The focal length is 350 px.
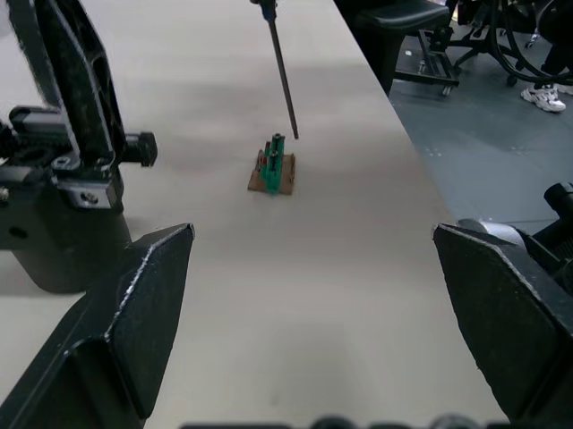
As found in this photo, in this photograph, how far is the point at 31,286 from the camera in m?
0.159

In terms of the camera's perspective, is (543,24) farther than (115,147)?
Yes

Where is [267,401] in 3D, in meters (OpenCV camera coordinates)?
(-0.007, 0.071, 0.130)

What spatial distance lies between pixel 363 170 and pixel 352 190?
2.5 cm

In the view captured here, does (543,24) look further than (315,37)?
No

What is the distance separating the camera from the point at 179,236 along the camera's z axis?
0.292 ft

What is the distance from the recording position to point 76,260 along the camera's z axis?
0.143 m

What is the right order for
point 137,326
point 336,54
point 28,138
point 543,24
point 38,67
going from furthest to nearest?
point 336,54 > point 543,24 > point 28,138 > point 38,67 > point 137,326

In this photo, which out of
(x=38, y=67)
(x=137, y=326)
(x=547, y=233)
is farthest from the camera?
(x=547, y=233)

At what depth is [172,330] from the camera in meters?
0.083

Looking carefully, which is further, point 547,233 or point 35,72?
point 547,233

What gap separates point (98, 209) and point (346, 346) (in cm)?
11.5

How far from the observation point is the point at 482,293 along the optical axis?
0.077 meters

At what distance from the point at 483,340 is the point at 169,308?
0.071m

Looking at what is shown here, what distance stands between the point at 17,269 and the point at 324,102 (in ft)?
0.812

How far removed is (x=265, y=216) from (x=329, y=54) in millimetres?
265

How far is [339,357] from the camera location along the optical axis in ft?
0.472

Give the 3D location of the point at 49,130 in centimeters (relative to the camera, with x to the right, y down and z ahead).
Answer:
(-9.5, -3.3, 14.2)

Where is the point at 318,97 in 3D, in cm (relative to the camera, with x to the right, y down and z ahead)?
(2.9, -10.1, 31.5)

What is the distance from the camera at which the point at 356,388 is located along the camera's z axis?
13.5 cm

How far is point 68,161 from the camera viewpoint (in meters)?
0.123

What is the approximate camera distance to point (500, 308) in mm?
71

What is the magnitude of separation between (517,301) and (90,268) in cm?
15.4
